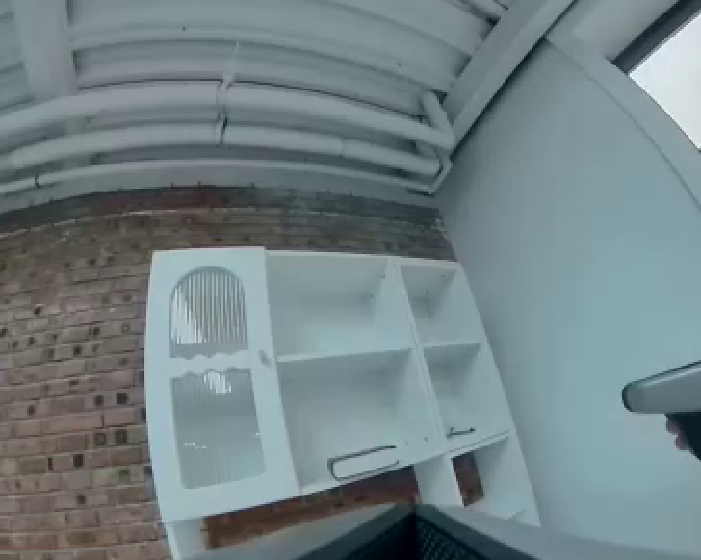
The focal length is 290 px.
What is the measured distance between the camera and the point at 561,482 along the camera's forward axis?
2.421ft

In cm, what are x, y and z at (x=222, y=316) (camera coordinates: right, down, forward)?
(-31.6, 7.9, 71.0)

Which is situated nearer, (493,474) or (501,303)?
(493,474)

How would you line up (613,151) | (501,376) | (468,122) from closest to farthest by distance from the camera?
(613,151)
(501,376)
(468,122)

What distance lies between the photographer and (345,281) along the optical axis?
1.033m

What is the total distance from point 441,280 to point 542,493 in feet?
3.296

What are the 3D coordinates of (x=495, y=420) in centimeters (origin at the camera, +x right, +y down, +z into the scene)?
(47.7, 45.5, 79.9)

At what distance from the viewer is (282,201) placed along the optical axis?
141.7 cm

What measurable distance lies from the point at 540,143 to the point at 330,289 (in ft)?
3.480

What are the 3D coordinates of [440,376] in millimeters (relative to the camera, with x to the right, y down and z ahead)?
(338, 361, 1024)

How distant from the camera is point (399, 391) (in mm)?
880

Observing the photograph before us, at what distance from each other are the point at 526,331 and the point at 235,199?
1.396 metres

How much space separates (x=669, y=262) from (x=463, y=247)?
3.190 ft

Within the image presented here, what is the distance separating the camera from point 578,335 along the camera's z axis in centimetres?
82.5

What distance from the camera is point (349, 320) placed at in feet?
3.513

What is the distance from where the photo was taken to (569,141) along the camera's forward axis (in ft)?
3.092

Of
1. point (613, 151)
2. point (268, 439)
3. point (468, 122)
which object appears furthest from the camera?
point (468, 122)

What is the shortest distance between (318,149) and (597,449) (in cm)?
159.9

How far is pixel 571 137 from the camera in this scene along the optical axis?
0.933m

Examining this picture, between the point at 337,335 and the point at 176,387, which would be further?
the point at 337,335

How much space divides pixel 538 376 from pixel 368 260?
2.635 ft

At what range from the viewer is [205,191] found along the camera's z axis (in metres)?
1.339

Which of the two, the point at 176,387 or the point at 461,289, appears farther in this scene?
the point at 461,289
